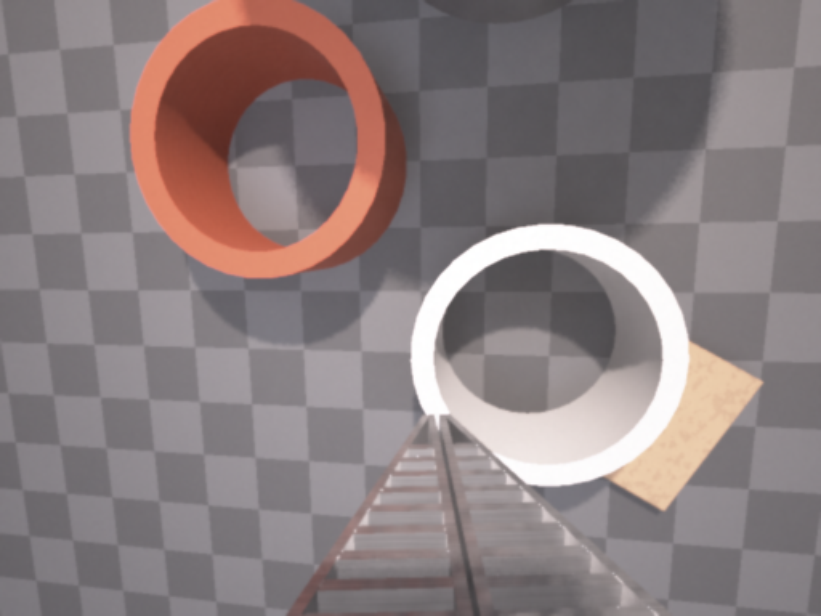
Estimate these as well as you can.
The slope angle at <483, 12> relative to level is 82 degrees.
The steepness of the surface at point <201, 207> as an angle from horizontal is 90 degrees.
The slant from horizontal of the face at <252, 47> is 90 degrees.
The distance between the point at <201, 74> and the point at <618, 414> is 20 cm.
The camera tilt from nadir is 12 degrees.
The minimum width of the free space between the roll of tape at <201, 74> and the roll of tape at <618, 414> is 3 cm.
